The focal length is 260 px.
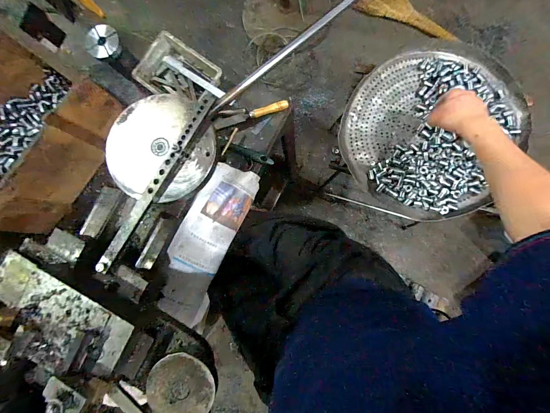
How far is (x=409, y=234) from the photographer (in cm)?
121.5

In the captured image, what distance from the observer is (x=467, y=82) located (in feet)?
1.912

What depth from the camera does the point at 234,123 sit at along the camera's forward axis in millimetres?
571

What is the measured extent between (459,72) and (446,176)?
0.239 metres

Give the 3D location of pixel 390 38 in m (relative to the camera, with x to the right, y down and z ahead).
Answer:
(0.601, -0.874, 1.367)

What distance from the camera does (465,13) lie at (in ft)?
4.425

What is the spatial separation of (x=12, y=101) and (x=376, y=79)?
2.681ft

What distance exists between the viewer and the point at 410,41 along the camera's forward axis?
4.461 ft

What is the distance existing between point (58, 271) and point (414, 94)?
77.3 centimetres

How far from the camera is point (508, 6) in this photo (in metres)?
1.403

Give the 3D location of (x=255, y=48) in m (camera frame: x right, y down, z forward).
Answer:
(-0.108, -0.867, 1.445)

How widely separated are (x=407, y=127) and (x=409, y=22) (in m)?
1.102

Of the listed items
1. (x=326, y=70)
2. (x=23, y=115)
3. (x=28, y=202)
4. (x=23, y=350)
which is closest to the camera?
(x=23, y=350)

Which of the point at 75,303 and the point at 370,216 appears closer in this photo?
the point at 75,303

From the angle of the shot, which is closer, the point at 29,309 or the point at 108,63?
the point at 29,309

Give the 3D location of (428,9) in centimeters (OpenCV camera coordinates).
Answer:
(83.8, -107.7, 144.0)

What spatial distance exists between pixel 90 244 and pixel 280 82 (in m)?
1.160

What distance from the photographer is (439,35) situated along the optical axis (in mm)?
1317

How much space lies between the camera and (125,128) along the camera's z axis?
0.453m

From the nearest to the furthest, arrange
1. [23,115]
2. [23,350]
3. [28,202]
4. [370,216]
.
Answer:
[23,350], [28,202], [23,115], [370,216]

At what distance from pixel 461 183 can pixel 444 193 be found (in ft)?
0.140

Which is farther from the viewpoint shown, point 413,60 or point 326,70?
point 326,70

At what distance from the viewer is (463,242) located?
1.171 metres
